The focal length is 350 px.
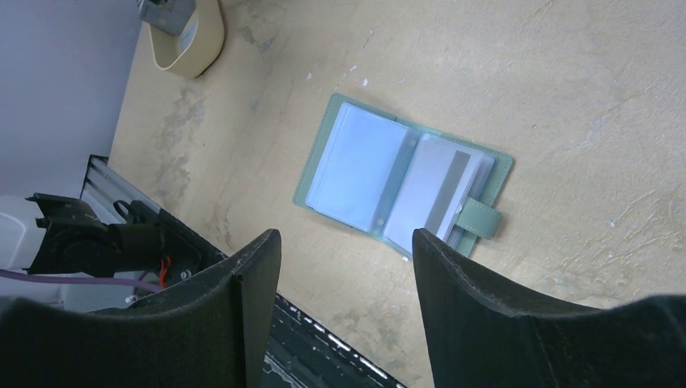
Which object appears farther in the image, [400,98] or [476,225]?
[400,98]

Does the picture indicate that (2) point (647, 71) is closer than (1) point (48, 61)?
Yes

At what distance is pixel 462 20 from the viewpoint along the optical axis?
280mm

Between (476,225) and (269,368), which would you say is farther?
(269,368)

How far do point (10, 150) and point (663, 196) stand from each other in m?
0.80

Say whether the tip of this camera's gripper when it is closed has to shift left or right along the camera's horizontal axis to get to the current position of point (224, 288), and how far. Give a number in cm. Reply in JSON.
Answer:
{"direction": "left", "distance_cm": 2.9}

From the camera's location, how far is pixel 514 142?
25.3 centimetres

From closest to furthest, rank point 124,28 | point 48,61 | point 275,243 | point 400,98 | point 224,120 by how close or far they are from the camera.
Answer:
point 275,243, point 400,98, point 224,120, point 48,61, point 124,28

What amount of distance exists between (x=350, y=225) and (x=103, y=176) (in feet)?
1.76

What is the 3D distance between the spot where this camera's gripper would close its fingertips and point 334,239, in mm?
187

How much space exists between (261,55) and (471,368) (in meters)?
0.41

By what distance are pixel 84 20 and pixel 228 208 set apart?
0.43 m

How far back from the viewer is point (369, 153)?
0.966 feet

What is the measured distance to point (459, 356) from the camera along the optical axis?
0.09 metres

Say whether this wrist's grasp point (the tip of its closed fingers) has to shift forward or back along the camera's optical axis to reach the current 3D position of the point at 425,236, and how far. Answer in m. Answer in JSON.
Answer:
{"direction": "back", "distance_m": 0.018}

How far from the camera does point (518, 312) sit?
6.1cm

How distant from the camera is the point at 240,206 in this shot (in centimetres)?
41.1

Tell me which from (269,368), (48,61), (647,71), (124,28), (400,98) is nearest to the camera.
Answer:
(647,71)

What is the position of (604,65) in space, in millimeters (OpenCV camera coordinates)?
(166, -88, 226)

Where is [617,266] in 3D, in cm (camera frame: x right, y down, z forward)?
(16.6, 4.1, 21.5)

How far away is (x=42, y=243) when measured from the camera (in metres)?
0.34

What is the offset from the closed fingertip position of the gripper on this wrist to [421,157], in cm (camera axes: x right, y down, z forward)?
(5.8, -4.9, 12.9)

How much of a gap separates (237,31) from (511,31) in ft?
1.07

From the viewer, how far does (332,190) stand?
30.1 centimetres

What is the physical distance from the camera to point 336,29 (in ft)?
1.15

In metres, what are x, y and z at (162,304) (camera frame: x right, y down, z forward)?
(-0.038, 0.021, 0.070)

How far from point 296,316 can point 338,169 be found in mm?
158
